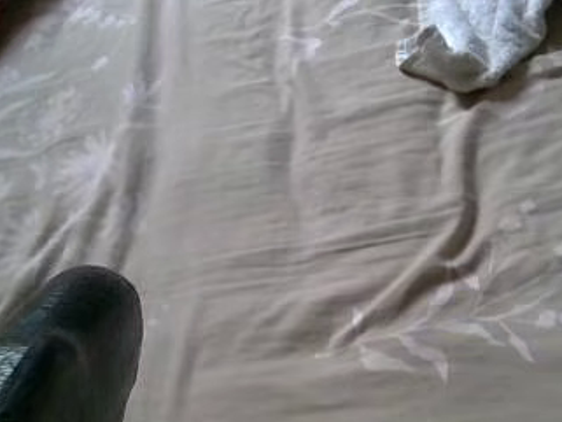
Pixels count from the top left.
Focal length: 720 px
is the surface at (160,373) closer than 90 centimeters to the camera
(Y/N) Answer: Y.
is the surface at (121,139) closer than 40 centimeters to the camera
(Y/N) Answer: N.
is the surface at (428,240) closer than 40 centimeters to the camera
(Y/N) Answer: N.
is the surface at (224,387) closer than 25 centimeters to the camera
(Y/N) Answer: N.
